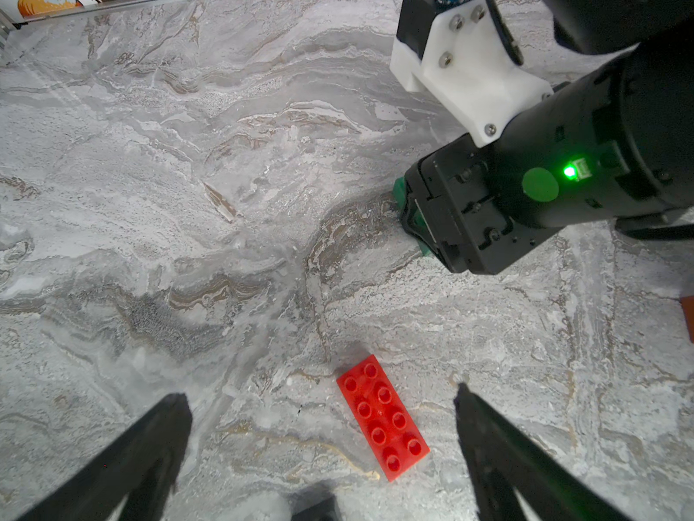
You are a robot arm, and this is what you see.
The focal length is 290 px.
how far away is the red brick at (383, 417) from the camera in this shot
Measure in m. about 0.199 meters
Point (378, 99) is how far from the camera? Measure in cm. about 30.1 centimeters
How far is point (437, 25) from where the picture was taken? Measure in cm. about 13.7 centimeters
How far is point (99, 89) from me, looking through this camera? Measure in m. about 0.308 meters
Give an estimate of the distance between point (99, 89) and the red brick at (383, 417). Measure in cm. about 43.6 centimeters
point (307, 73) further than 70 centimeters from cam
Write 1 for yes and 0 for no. 0
